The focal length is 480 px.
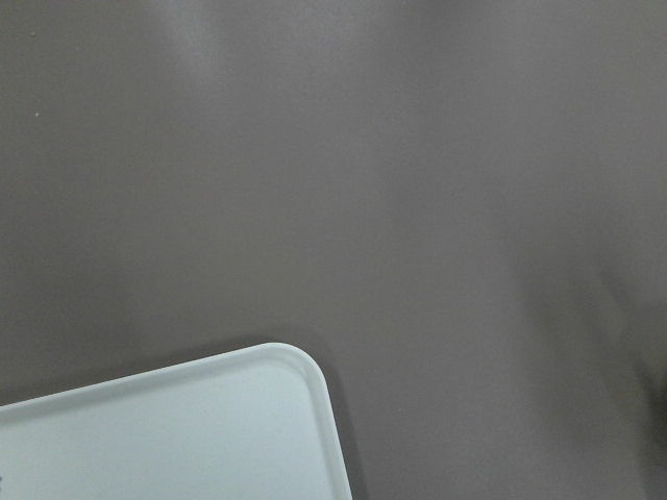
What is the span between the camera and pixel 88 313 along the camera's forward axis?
293 mm

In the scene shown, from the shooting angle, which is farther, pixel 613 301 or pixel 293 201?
pixel 613 301

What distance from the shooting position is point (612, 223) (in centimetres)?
39.4

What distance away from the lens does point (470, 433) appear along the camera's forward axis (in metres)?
0.334

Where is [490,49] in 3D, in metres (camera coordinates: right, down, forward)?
(0.128, -0.167, 0.396)

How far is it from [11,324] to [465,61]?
36.8 cm

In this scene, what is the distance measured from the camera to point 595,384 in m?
0.363

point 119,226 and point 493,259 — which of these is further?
point 493,259

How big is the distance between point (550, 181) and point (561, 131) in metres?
0.046

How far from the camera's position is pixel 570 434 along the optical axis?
35.1 cm

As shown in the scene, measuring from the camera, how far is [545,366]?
1.169ft

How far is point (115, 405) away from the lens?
0.285 meters

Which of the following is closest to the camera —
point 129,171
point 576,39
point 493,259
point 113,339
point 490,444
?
point 113,339

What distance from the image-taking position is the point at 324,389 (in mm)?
307

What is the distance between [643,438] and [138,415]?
36.1cm

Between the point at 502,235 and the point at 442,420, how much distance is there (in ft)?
0.470

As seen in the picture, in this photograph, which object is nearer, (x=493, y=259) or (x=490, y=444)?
(x=490, y=444)

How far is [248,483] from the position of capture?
292 millimetres

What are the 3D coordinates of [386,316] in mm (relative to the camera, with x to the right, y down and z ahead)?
(36, 44, 335)

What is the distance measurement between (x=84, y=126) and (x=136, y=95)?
0.127 ft

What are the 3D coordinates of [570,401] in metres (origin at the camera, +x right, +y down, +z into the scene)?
(0.174, 0.109, 0.356)

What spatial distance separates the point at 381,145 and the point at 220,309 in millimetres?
166

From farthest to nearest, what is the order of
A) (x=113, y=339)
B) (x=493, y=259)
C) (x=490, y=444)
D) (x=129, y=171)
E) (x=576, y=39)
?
(x=576, y=39) > (x=493, y=259) > (x=490, y=444) > (x=129, y=171) > (x=113, y=339)
